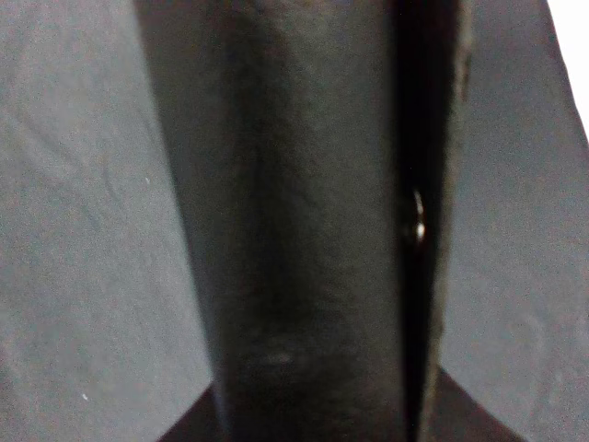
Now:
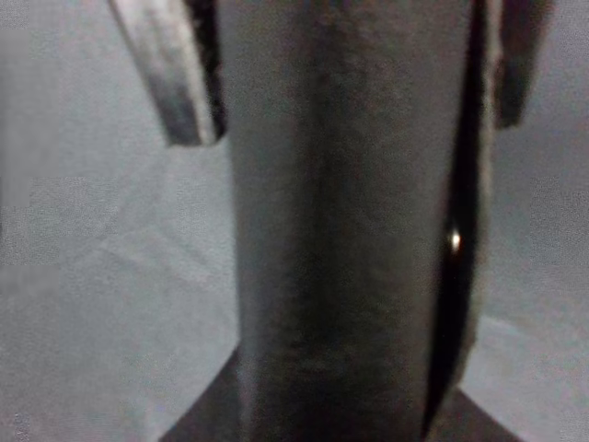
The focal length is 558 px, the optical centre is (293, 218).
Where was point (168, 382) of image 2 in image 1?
[26, 296]
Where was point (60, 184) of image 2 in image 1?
out of view
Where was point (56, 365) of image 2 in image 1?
out of view
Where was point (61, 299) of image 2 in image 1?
out of view
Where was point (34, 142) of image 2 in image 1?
out of view
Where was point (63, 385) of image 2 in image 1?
out of view
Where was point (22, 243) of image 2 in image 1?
out of view
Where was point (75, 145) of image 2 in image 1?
out of view
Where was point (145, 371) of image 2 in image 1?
out of view
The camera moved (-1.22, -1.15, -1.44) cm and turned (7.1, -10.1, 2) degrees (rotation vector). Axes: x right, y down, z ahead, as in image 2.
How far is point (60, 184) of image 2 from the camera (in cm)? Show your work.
Same point in image 1: out of view, so can't triangulate
Depth by eye ≈ 33.9 cm
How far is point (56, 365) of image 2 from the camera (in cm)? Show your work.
Same point in image 1: out of view, so can't triangulate
Depth by eye ≈ 32.4 cm
